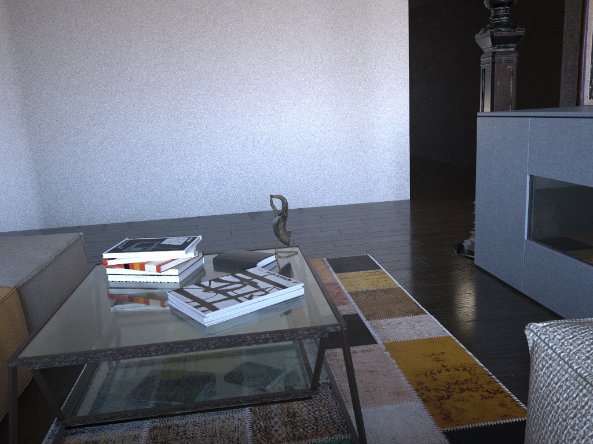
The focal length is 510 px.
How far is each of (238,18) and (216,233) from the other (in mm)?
1900

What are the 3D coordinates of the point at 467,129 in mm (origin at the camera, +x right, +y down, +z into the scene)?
(2303, -1293, 6936)

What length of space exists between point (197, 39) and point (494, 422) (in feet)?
12.9

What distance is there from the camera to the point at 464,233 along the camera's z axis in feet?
11.7

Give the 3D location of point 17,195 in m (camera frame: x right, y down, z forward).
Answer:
(-2.44, -0.26, 4.49)

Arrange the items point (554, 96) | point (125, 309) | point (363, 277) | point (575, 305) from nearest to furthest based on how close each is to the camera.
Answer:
point (125, 309) < point (575, 305) < point (363, 277) < point (554, 96)

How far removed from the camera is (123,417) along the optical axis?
1.23m

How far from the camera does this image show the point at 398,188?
4931 mm

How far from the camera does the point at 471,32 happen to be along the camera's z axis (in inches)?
259

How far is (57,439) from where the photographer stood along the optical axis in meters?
1.46

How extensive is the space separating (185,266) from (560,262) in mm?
1499

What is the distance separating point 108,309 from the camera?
4.59 ft

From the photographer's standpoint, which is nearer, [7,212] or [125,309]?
[125,309]

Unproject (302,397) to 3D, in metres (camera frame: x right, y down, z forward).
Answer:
(0.02, 0.44, 1.30)

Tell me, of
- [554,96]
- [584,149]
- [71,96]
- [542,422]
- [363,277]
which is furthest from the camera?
[554,96]

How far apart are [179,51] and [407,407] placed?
148 inches

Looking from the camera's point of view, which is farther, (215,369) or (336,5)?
(336,5)

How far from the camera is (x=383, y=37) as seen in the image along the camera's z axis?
4613 mm

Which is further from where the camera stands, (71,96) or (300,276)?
(71,96)

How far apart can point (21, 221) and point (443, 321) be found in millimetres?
3890

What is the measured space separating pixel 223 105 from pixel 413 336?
124 inches

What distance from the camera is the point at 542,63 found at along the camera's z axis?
517 cm

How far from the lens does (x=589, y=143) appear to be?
187 cm
